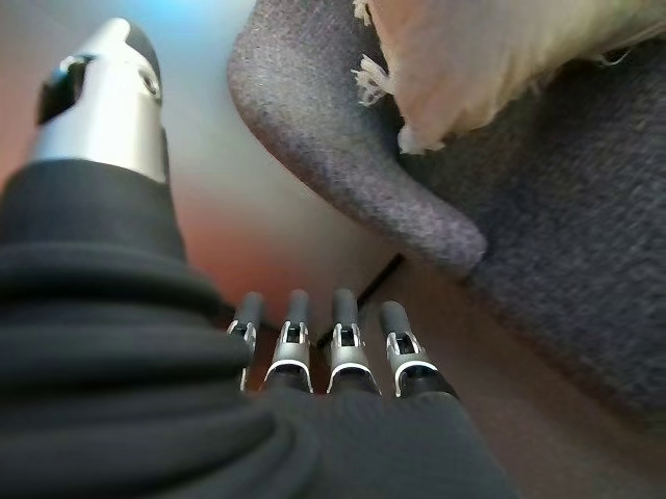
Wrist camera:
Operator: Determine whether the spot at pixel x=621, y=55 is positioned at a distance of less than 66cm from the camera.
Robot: Yes
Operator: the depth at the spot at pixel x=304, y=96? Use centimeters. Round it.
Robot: ~43cm
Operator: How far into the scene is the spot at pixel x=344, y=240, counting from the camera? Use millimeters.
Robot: ~894mm
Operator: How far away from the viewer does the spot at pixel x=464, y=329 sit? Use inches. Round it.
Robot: ~26in
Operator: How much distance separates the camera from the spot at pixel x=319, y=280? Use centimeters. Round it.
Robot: ~94cm
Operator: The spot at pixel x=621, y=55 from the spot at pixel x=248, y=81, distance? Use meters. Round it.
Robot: ~0.42m
